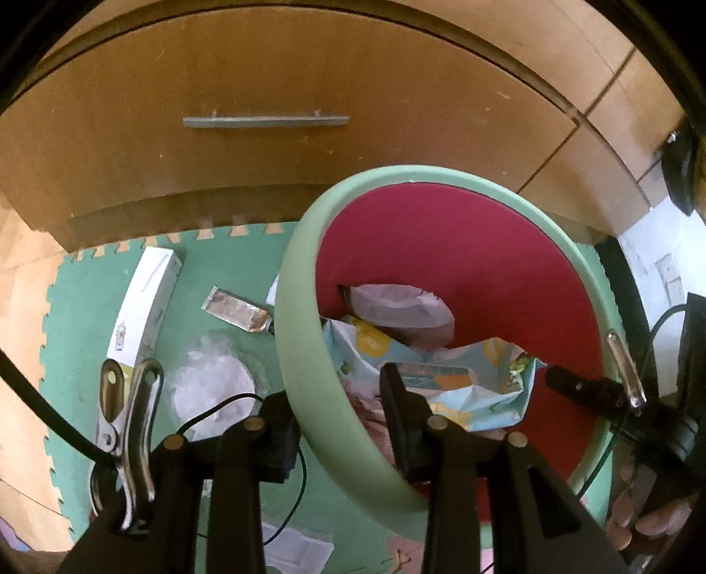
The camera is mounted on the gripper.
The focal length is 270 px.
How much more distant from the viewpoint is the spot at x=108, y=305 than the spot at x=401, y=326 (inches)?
3.5
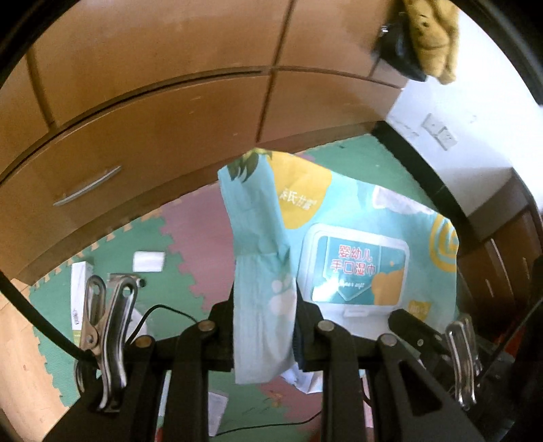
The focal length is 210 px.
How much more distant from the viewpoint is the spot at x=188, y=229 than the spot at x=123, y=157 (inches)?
8.5
